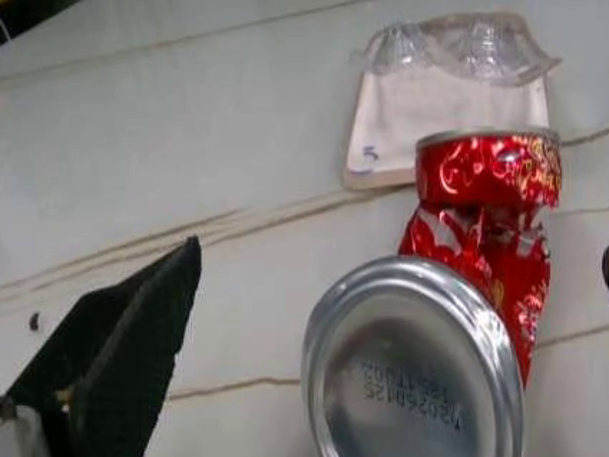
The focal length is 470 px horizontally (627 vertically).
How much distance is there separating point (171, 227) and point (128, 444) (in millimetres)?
184

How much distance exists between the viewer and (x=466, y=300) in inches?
3.75

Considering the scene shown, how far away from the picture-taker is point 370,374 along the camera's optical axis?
110mm

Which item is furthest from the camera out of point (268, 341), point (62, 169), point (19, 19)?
point (19, 19)

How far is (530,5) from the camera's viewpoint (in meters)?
0.351

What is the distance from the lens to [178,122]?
0.364 m

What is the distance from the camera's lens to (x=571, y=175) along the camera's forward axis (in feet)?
0.656

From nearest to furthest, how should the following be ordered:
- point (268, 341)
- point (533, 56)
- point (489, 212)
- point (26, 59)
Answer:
point (489, 212) < point (268, 341) < point (533, 56) < point (26, 59)

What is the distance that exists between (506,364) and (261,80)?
0.320 meters

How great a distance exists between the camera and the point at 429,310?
0.098 m

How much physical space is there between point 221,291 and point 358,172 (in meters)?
0.082

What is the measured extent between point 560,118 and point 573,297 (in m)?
0.109

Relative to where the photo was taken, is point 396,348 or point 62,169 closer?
point 396,348

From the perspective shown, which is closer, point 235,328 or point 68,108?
point 235,328

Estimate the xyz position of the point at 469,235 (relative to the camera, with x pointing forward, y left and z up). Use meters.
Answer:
(0.149, -0.054, -0.002)

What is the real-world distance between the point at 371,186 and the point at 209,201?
9.4 centimetres

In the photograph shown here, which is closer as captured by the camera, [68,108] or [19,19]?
[68,108]

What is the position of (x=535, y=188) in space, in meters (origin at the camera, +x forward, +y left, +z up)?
(0.147, -0.076, 0.010)

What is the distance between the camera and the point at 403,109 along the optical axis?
0.784ft

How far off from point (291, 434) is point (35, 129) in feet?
1.250

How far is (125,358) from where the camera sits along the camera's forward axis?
0.086m

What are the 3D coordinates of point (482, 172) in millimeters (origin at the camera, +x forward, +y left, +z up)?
(149, -58, 14)

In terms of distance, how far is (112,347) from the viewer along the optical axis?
83 millimetres
